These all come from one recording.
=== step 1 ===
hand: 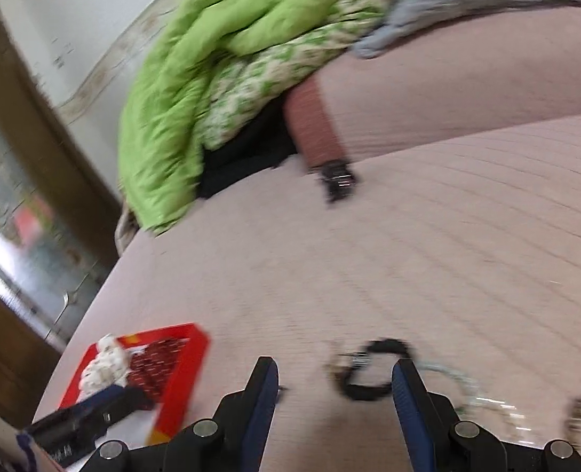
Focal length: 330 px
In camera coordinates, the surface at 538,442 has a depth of 11.9 centimeters.
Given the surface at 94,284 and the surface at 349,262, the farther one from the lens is the surface at 94,284.
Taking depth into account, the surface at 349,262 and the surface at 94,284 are 105.6 centimeters apart.
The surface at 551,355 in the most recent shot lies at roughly 15.4 centimeters from the camera.
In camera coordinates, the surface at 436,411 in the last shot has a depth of 7.5 centimeters.
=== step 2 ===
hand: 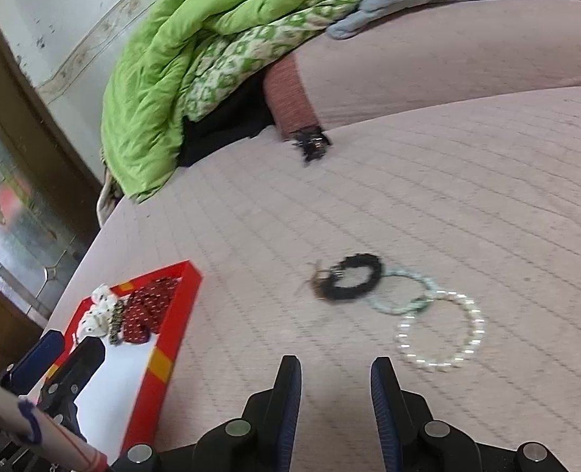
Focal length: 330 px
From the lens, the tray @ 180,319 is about 33.9 centimeters away.
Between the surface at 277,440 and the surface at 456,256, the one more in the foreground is the surface at 277,440.
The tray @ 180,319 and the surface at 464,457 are 33.0 centimeters apart.
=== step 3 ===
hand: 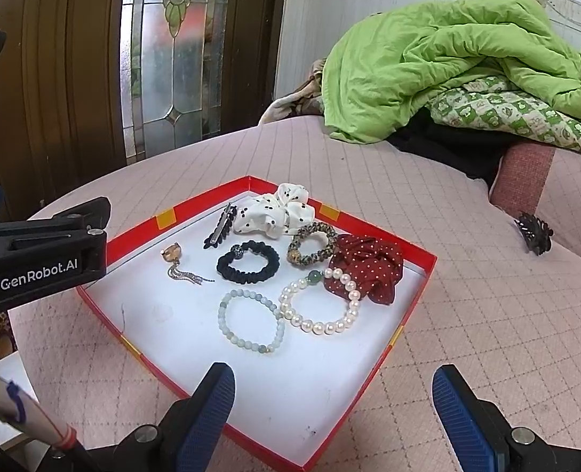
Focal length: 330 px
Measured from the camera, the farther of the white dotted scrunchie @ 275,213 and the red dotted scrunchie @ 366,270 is the white dotted scrunchie.
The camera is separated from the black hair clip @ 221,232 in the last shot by 34.7 centimeters.
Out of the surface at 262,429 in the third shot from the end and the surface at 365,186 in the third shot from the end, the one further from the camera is the surface at 365,186 in the third shot from the end.
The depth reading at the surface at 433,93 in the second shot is 52.4 centimeters.
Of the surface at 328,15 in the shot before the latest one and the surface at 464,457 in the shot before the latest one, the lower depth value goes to the surface at 464,457 in the shot before the latest one.
